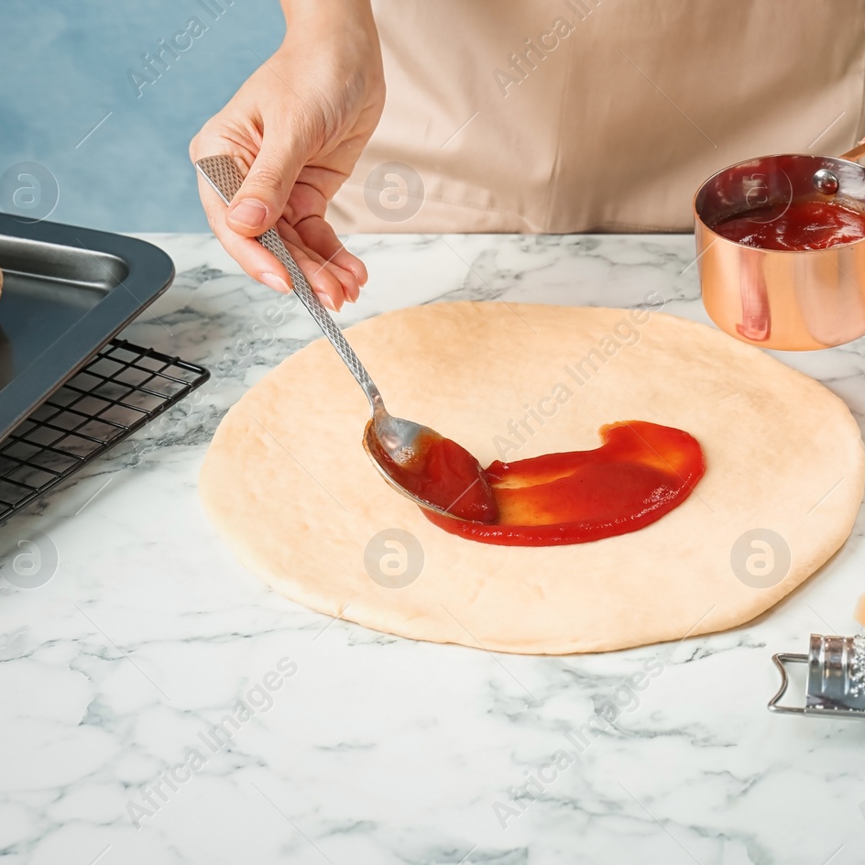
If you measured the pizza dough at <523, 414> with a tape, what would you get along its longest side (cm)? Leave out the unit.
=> 31.7
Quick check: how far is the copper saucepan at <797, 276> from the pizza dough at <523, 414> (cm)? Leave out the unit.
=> 16.5
